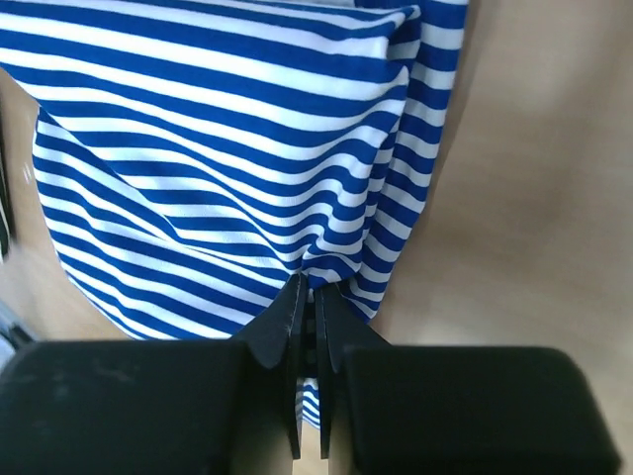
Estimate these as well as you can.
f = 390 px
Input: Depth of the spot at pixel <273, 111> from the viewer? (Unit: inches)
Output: 4
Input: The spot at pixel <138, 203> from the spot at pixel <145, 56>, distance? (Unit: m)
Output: 0.06
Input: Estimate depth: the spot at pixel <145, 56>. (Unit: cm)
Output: 11
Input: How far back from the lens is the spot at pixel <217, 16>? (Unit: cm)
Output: 11
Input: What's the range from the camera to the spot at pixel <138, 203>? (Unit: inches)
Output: 6
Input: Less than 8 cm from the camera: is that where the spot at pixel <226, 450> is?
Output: Yes.
